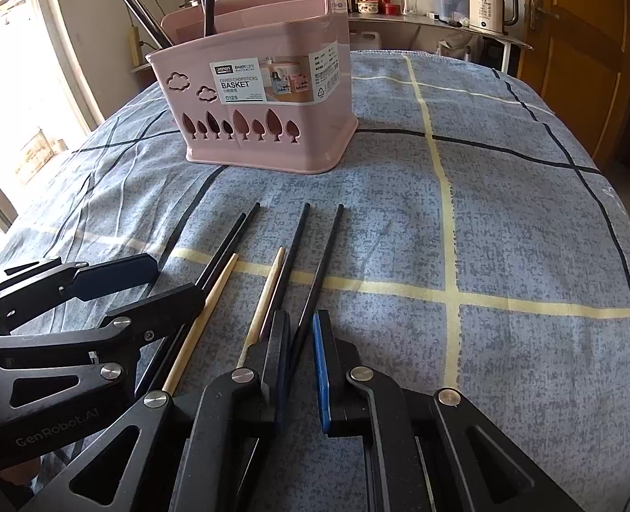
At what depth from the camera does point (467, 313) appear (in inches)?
4.70

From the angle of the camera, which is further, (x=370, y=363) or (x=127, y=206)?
(x=127, y=206)

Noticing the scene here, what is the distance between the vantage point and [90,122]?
933 mm

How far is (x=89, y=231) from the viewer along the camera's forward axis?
0.188 m

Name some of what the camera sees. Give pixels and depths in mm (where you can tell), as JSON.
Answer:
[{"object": "kettle", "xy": [492, 8]}, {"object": "black chopstick", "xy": [324, 258], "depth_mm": 149}]

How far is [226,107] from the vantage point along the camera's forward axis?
17.7 centimetres

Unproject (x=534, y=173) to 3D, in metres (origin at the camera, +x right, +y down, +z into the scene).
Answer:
(0.184, -0.067, 0.176)

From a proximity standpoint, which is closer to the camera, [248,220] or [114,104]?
[248,220]

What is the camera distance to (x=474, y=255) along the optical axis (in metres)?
0.139

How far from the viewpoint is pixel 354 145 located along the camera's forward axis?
0.700 ft

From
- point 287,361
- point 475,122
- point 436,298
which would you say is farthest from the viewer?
point 475,122

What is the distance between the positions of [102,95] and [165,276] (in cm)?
139.5

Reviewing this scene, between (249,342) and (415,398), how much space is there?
78mm

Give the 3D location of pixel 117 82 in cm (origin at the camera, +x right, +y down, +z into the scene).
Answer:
(-95.2, -85.0, 93.5)

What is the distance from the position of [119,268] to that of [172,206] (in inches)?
2.88

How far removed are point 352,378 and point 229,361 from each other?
2.61 inches

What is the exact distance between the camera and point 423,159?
0.637ft

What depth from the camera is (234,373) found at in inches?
3.09
